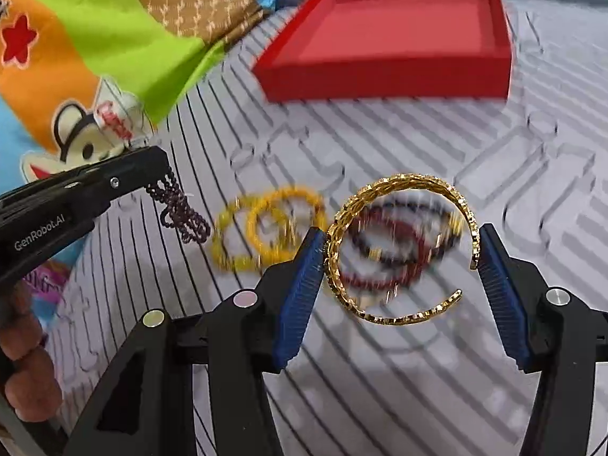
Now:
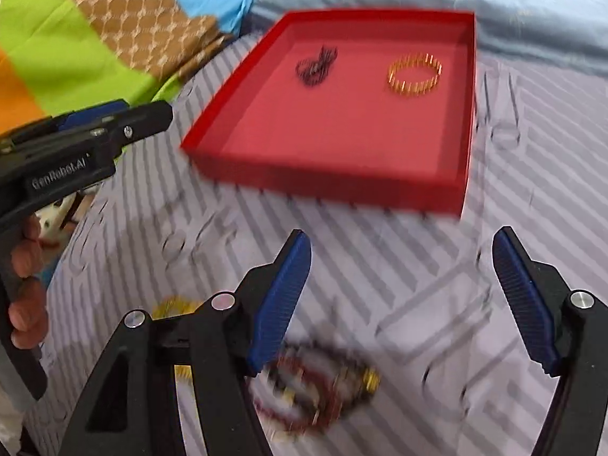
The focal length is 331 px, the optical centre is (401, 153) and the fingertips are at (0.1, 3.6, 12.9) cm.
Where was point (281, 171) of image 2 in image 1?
[351, 67]
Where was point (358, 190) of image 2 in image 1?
[418, 83]
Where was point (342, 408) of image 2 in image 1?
[431, 255]
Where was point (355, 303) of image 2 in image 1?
[431, 164]
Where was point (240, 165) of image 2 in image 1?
[314, 71]
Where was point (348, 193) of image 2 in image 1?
[409, 88]
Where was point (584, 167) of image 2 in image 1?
[600, 67]
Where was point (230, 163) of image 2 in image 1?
[305, 72]
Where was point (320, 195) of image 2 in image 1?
[384, 95]
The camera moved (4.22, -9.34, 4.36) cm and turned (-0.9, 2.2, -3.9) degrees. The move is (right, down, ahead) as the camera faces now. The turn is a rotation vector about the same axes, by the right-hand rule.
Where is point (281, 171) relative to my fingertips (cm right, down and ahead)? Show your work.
In image 1: (351, 67)
Lens distortion: small
Corrected for the turn = (351, 67) rotated by (0.9, -2.2, 3.9) degrees = (344, 57)
Parallax in y = 57 - 171 = -114 px
Pixels from centre = 57 - 153 = -96 px
Depth = (focal length · move down - pixels from centre · move ahead) / parallax = (331 · (-9.34) - (-96) · 4.36) / (-114) = (-3091.54 - (-418.56)) / (-114) = -2672.98 / (-114) = 23.4 cm
Right of the camera ≈ -8.9 cm
Down from the camera ≈ 1.4 cm
Offset = (right, down, depth) - fingertips = (-8.9, 1.4, 23.4) - (0.1, 3.6, 12.9) = (-9.0, -2.2, 10.5) cm
Between the fingers? no
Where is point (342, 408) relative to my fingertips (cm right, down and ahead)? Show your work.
In image 1: (431, 255)
Lens distortion: too large to triangulate
Depth by eye ≈ 15.4 cm
Right of the camera ≈ -3.5 cm
Down from the camera ≈ 15.5 cm
Offset = (right, down, depth) - fingertips = (-3.5, 15.5, 15.4) - (0.1, 3.6, 12.9) = (-3.6, 11.9, 2.5) cm
Between the fingers? no
